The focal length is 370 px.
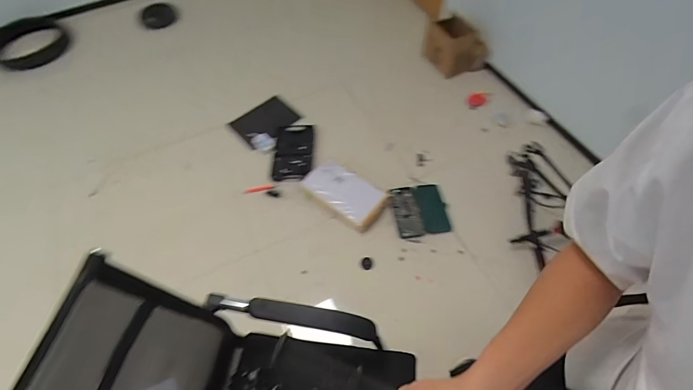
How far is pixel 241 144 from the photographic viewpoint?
70.63 inches

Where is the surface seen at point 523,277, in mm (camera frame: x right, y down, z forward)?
(722, 335, 1494)

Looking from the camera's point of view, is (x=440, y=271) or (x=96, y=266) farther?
(x=440, y=271)

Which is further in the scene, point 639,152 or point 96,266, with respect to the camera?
point 96,266

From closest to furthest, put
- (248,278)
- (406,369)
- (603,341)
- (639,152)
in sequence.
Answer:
(639,152) < (603,341) < (406,369) < (248,278)

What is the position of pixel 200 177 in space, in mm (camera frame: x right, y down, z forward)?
(-669, -78, 1678)

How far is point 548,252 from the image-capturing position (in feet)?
4.723

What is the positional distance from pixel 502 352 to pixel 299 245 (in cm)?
122.4

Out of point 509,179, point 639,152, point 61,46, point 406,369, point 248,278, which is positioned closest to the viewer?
point 639,152

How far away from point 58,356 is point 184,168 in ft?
4.078

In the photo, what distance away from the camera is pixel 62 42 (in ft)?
6.908

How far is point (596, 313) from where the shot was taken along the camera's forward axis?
1.278 feet

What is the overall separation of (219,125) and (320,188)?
66.4 cm

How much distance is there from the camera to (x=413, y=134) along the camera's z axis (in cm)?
187.2

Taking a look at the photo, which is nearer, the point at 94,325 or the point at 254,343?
the point at 94,325

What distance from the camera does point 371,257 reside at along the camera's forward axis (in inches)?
60.13

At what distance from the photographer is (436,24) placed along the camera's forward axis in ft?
5.751

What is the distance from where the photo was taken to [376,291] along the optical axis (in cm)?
148.8

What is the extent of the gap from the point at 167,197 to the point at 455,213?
1.296 meters

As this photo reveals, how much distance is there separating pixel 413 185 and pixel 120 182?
133.9 cm

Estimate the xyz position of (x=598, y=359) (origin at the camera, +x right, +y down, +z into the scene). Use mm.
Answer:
(310, 203, 450)

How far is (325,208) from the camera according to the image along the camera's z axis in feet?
5.208

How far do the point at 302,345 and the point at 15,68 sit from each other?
95.21 inches
